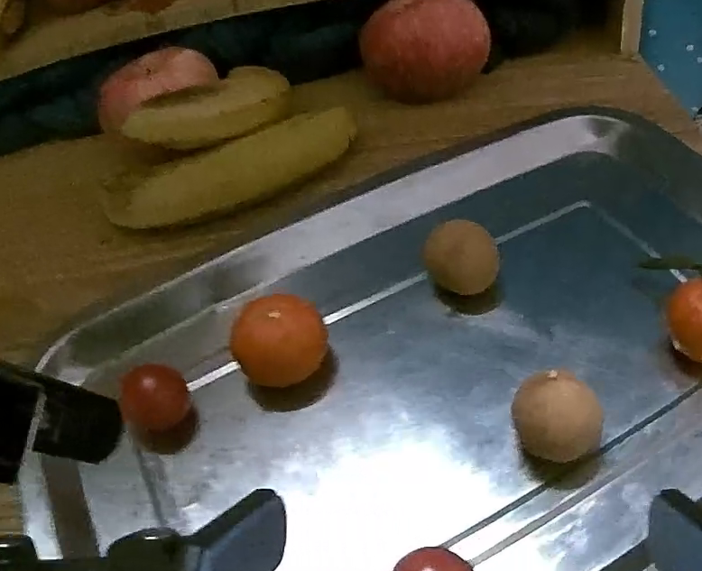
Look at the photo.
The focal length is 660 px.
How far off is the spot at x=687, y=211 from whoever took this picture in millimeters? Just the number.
263

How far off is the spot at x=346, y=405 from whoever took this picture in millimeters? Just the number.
228

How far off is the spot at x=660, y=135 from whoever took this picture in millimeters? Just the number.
283

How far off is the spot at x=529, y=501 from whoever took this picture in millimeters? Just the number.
190

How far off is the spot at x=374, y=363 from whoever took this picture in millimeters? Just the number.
237

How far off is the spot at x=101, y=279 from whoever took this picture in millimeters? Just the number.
301

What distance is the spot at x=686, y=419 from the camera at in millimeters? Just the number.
196

